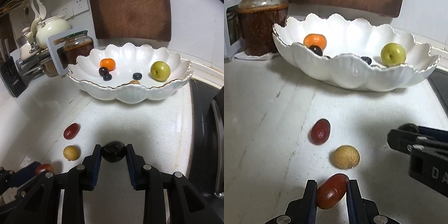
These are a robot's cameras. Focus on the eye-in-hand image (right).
The width across the dark red fruit at (321,131) works out to 1.1 inches.
The real-world width of the tan longan at (346,157) is close to 1.0 inches.
In the real scene, the red oblong fruit at (331,196) and the tan longan at (346,157) are separated by 2.0 inches, point to point.
Of the two, the dark red fruit at (321,131) and the red oblong fruit at (331,196), the one nearest the camera is the red oblong fruit.
